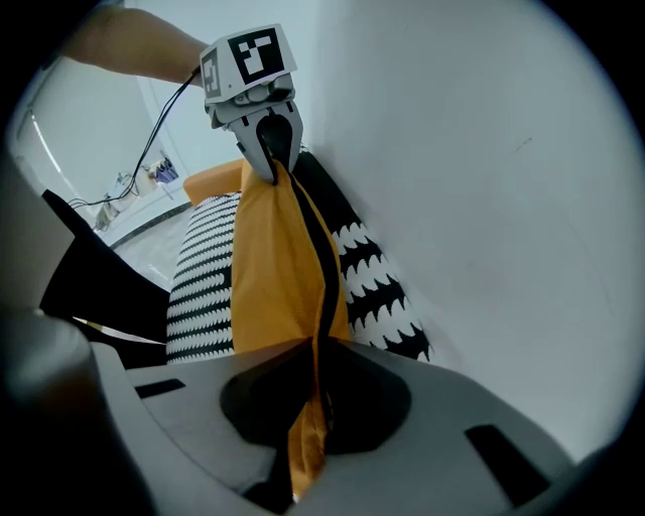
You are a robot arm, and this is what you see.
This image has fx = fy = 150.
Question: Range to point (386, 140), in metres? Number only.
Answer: 0.150

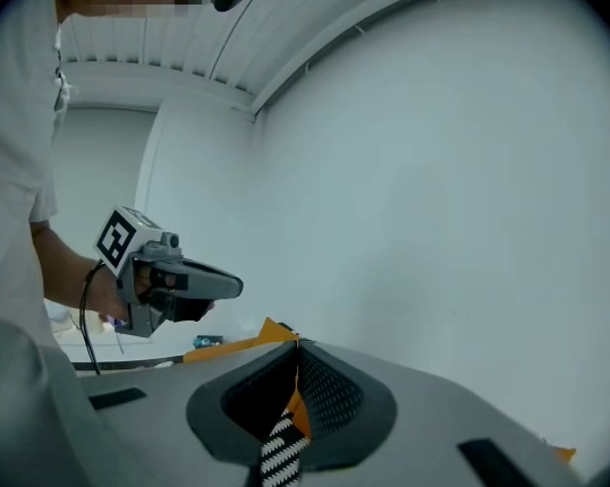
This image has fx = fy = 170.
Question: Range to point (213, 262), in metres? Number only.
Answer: 1.523

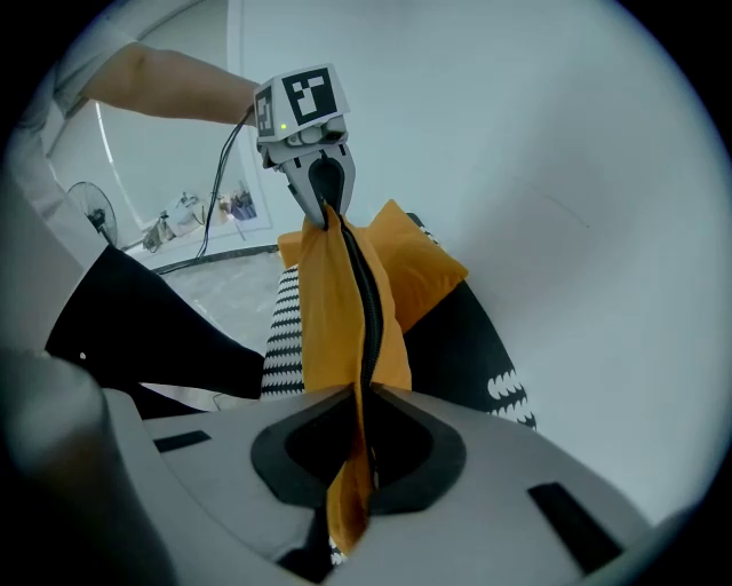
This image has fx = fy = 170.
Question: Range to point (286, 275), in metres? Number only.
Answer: 0.819

